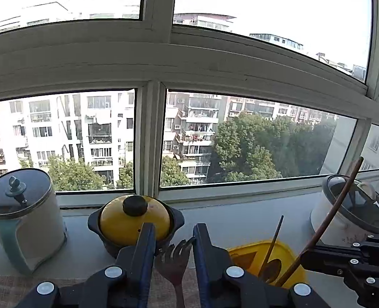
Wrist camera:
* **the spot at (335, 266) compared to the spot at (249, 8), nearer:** spot at (335, 266)
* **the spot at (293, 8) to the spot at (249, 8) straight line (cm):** 16
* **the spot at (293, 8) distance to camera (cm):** 50
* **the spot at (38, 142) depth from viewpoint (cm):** 47
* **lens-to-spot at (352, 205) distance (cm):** 48
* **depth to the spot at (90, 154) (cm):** 53
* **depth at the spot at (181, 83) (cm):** 47
